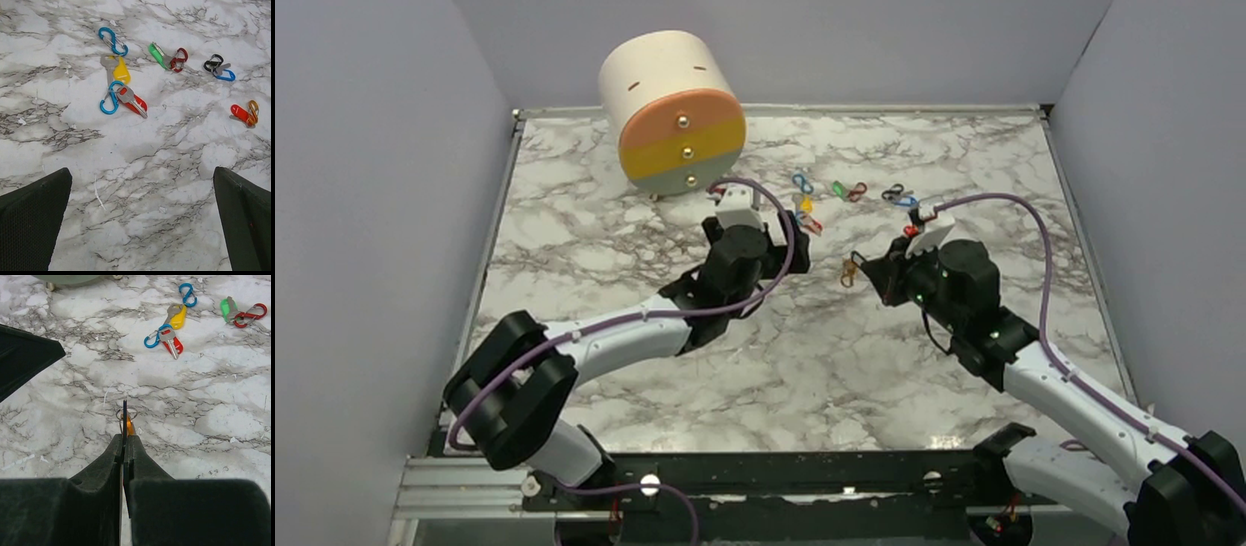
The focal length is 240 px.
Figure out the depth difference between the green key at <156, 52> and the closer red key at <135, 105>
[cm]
5 cm.

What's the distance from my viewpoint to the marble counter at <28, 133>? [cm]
28 cm.

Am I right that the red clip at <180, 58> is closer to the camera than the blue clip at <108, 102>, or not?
No.

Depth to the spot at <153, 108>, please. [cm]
34 cm.

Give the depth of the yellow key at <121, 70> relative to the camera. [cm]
34 cm.

